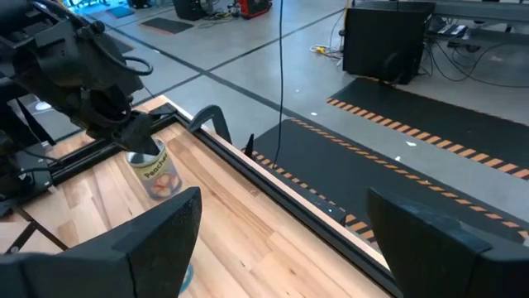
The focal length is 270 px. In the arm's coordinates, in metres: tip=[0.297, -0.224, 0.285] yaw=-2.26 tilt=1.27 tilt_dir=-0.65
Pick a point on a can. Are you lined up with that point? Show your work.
Can: pixel (154, 169)
Spot straight below the gripper: below the image
Gap right in the image ≈ -0.235 m
Gap up in the image ≈ 0.284 m
Image right, in the arm's axes = (cos(yaw), sin(yaw)) = (cos(-2.26), sin(-2.26)) = (-0.636, -0.772)
Image up, in the arm's axes = (-sin(yaw), cos(yaw)) = (0.772, -0.636)
Move = gap right · image right + gap up · image up = -0.235 · (-0.636, -0.772) + 0.284 · (0.772, -0.636) = (0.369, 0.001) m
New position = tip + move = (0.297, -0.224) + (0.369, 0.001) = (0.666, -0.223) m
Length of the move = √(0.369² + 0.001²) = 0.369 m
Lined up (within 0.02 m)? 0.369 ≥ 0.02, so no
